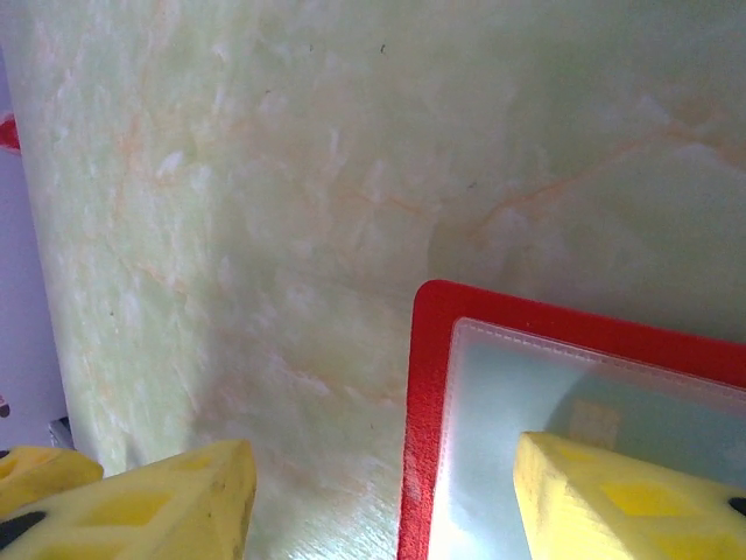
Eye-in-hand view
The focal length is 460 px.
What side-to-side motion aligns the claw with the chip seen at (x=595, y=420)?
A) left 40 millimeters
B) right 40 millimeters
B)
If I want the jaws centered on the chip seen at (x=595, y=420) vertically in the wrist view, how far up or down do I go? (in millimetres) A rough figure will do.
Up 11 millimeters.
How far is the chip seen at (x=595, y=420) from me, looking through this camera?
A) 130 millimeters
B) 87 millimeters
B)
